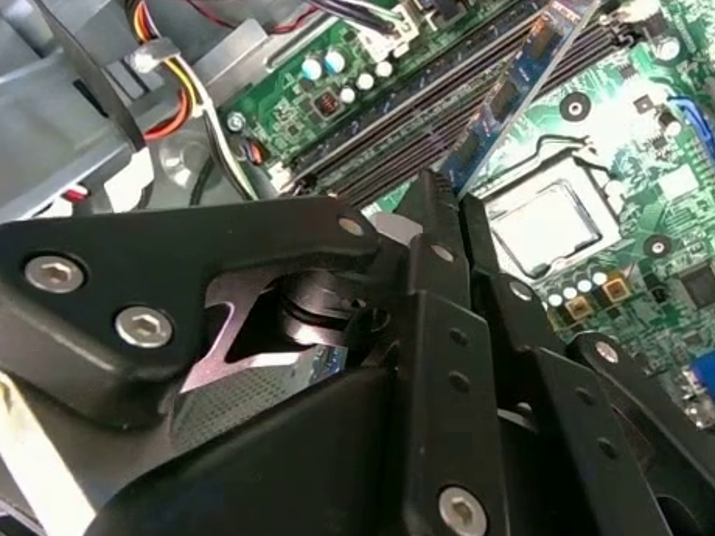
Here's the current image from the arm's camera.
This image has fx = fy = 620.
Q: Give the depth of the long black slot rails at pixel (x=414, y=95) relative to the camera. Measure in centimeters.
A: around 21.7 cm
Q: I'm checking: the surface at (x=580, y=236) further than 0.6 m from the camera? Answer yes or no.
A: no
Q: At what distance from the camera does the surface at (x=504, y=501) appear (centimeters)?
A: around 7.0 cm
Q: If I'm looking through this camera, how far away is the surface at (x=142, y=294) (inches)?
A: around 3.2 in
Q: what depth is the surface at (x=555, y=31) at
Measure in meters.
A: around 0.150 m
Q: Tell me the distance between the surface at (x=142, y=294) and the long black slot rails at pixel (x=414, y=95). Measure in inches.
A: around 6.2 in
